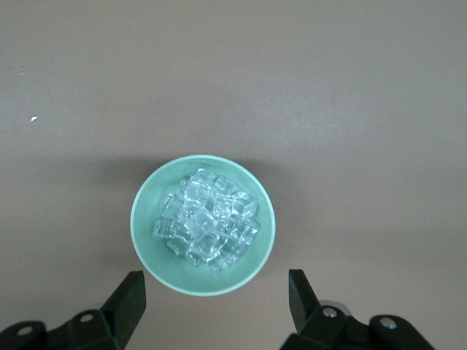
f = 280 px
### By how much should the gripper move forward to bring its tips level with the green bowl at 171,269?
Close to 4.7 in.

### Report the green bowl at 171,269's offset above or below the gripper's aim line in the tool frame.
The gripper should go 2.0 in down.

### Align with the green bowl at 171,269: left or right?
My answer: left.

